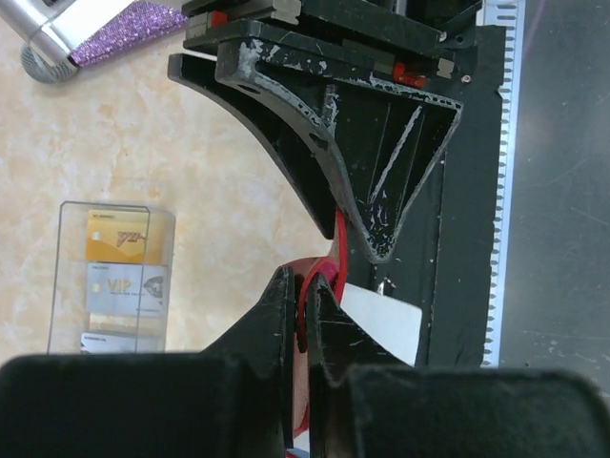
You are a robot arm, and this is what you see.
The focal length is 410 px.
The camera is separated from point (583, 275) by 398 millimeters.
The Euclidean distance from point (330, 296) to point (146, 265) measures 362 millimeters.
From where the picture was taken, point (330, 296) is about 114 millimeters away.
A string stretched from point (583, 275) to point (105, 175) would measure 512 millimeters.
